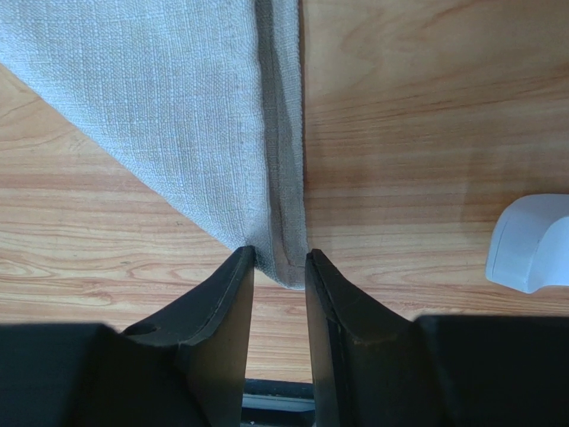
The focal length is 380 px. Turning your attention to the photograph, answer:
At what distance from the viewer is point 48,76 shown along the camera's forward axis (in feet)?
0.47

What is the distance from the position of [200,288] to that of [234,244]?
0.08 metres

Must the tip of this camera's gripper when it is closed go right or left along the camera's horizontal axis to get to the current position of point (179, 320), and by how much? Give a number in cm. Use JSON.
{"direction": "left", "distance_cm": 1.9}

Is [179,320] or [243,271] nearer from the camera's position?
[179,320]

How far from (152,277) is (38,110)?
93 millimetres

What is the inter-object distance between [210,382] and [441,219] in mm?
121

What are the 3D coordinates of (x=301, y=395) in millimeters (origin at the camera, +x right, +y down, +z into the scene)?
(10, 108, 226)

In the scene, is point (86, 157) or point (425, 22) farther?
point (86, 157)

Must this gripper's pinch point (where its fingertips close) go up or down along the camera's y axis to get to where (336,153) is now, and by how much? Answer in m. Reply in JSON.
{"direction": "up", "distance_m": 0.040}

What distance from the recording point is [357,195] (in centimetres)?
15.7

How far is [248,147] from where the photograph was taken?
0.15 m

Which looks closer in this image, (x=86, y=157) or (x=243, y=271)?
(x=243, y=271)

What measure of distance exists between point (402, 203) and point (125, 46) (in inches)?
4.83

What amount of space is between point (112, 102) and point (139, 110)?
11 mm

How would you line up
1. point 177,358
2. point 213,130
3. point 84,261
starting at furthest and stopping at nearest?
point 84,261 > point 213,130 > point 177,358

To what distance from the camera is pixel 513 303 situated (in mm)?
170

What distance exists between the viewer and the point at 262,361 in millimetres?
213

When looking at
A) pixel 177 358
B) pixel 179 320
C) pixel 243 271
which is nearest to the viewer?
pixel 177 358

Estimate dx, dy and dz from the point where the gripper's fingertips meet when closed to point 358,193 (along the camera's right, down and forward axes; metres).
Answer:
(0.033, -0.025, 0.007)

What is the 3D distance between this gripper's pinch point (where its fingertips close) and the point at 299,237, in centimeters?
2.2

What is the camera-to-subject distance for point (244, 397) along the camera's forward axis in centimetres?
23.5

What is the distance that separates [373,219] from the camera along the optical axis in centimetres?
16.1

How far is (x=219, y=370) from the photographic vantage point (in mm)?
76

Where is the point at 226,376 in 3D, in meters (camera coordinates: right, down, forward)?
(-0.013, 0.036, 0.084)

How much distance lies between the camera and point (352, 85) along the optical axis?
0.14m

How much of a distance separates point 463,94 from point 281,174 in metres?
0.07

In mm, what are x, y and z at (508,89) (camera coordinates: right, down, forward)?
(77, -42, 130)
